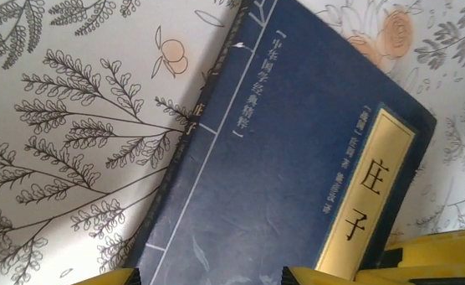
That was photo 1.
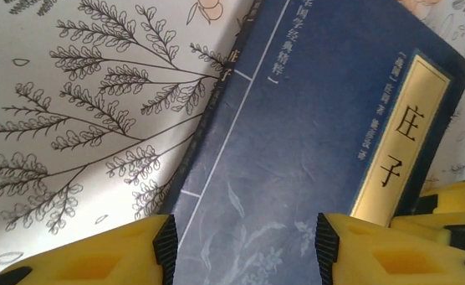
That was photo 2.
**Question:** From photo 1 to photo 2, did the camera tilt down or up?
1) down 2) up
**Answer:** 1

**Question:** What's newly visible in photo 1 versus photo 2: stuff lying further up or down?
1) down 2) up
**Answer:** 2

